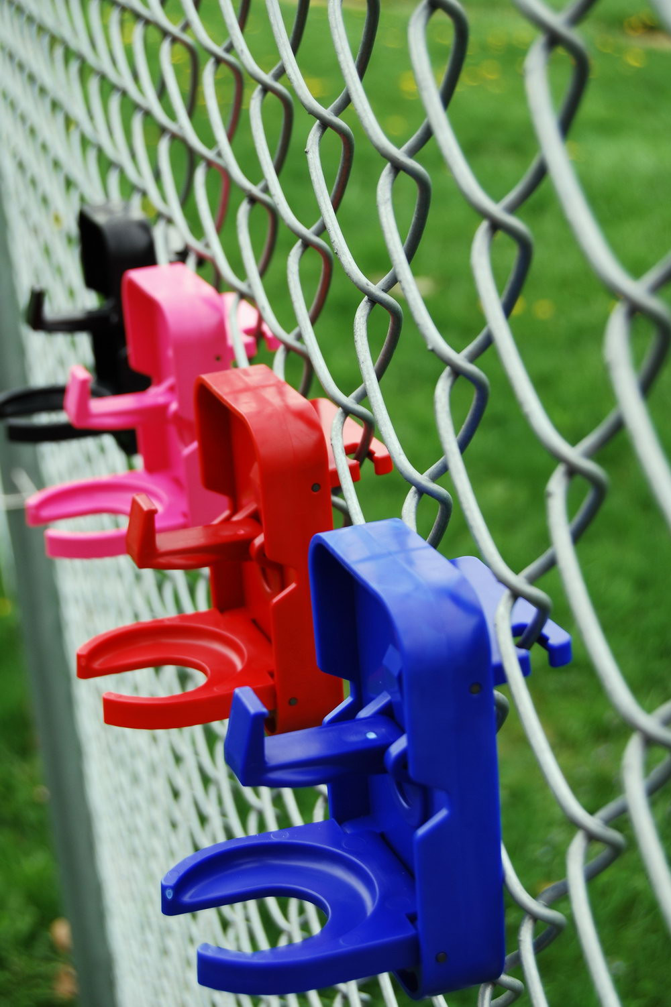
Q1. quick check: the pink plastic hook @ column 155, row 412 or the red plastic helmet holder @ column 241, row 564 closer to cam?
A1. red plastic helmet holder

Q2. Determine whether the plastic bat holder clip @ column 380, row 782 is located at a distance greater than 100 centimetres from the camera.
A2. No

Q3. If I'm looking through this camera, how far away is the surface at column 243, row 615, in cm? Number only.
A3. 85.7

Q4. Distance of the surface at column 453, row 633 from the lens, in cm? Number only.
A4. 64.8

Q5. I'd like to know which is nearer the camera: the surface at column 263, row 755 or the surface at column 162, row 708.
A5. surface at column 263, row 755

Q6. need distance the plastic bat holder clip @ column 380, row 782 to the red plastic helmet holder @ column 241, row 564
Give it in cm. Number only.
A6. 16.6

